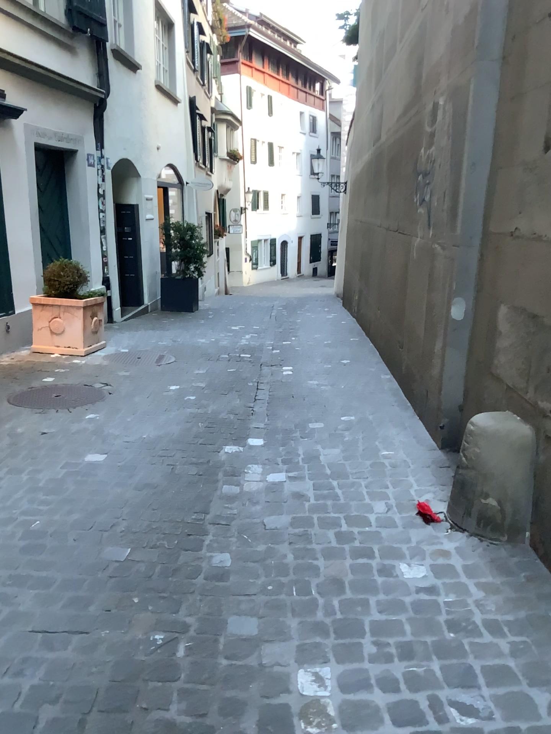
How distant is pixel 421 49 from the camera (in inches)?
169

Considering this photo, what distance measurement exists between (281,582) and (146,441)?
63.9 inches

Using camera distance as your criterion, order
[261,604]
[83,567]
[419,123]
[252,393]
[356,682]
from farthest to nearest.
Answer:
1. [252,393]
2. [419,123]
3. [83,567]
4. [261,604]
5. [356,682]

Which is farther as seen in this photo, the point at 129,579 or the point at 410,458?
the point at 410,458

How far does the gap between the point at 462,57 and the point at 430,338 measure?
5.21 ft

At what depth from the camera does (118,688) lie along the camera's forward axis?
1649 millimetres

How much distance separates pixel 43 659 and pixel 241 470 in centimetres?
157

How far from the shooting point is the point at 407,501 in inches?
110

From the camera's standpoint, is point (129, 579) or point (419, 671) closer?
point (419, 671)

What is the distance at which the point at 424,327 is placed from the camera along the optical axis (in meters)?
4.01

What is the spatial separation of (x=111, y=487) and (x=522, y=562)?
183 cm

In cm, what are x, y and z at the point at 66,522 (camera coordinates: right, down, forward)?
(-88, 68, 256)

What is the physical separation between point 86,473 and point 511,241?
91.9 inches

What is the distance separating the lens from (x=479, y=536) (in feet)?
8.13

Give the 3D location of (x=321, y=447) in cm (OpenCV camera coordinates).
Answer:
(27, 52, 355)

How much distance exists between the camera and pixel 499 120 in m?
2.84

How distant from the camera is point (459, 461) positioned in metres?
2.64

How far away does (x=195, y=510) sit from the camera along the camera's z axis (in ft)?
8.92

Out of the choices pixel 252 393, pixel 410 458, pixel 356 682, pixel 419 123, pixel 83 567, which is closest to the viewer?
pixel 356 682

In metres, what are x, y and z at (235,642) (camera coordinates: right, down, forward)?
(-0.12, 0.86, 1.85)

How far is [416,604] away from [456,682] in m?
0.36

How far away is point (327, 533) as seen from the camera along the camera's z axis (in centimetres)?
253

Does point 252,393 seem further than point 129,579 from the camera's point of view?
Yes
